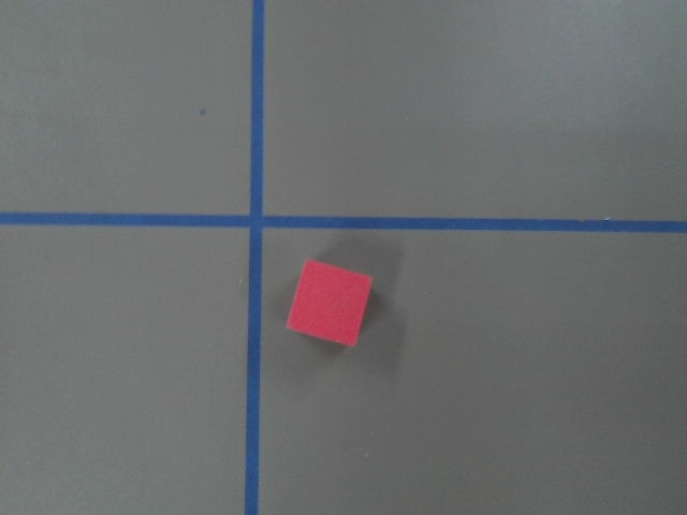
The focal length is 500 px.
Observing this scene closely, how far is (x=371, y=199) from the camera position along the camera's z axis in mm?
390

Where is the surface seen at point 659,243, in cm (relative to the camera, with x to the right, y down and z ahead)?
(25.6, -1.4, 40.2)

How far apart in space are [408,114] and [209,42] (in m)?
0.17

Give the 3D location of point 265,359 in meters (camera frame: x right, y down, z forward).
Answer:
(-0.059, 0.076, 0.376)

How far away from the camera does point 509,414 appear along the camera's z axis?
38.5 centimetres

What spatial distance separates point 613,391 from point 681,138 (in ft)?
0.70

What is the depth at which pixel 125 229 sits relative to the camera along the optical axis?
37.6 centimetres

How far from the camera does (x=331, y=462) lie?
37.4cm

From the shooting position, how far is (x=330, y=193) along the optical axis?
0.39 metres

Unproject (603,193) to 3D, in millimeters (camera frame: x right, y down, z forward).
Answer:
(210, -53, 402)

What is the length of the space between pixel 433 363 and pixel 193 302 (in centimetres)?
18.8

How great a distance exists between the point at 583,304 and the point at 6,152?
0.46 meters

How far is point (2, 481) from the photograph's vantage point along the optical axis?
35.7cm

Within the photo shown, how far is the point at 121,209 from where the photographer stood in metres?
0.38

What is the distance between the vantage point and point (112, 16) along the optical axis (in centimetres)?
38.7

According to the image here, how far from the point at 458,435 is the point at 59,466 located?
0.30 m

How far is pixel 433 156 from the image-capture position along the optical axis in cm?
39.5

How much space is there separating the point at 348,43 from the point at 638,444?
391 mm

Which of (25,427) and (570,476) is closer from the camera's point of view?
(25,427)

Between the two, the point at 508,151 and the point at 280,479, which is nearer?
the point at 280,479
